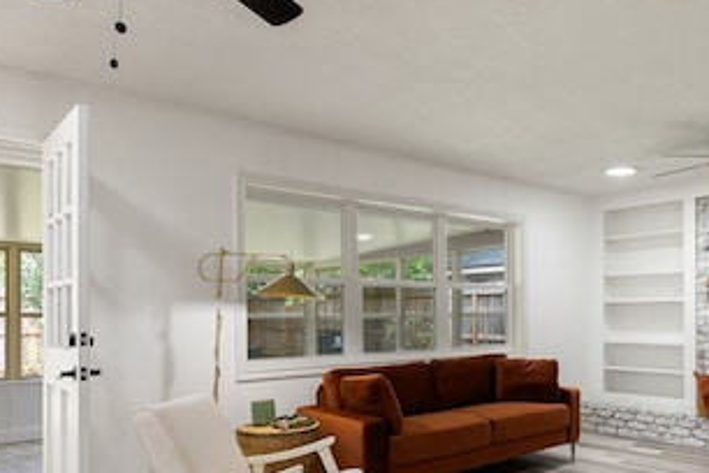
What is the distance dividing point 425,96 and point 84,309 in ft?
7.19

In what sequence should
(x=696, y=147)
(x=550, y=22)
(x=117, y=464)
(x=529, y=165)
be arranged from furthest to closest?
1. (x=529, y=165)
2. (x=696, y=147)
3. (x=117, y=464)
4. (x=550, y=22)

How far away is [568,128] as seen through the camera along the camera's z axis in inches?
175

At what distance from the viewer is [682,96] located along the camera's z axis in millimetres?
3682

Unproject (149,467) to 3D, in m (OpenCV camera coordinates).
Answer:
(-1.21, 1.41, 3.94)

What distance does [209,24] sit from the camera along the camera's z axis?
3.22m

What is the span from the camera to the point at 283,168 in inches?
188

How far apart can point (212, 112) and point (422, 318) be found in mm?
2358

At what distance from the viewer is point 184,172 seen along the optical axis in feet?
14.3

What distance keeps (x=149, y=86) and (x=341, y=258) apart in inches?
69.2

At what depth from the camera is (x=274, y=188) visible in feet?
15.7

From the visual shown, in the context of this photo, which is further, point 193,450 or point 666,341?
point 666,341

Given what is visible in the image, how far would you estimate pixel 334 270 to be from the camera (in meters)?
5.07

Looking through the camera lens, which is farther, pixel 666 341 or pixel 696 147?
pixel 666 341

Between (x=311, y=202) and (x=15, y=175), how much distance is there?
230 cm

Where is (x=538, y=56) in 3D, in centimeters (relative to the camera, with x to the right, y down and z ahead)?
(96, -90, 330)

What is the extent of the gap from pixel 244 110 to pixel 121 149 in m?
0.77

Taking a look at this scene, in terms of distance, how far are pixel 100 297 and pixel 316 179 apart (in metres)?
1.70

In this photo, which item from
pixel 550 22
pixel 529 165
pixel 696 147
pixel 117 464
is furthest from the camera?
pixel 529 165

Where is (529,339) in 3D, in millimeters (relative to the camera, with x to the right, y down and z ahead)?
(1747, 1019, 6042)

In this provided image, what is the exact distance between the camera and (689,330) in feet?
18.7

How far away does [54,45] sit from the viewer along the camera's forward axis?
140 inches

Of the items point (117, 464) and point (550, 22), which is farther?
point (117, 464)
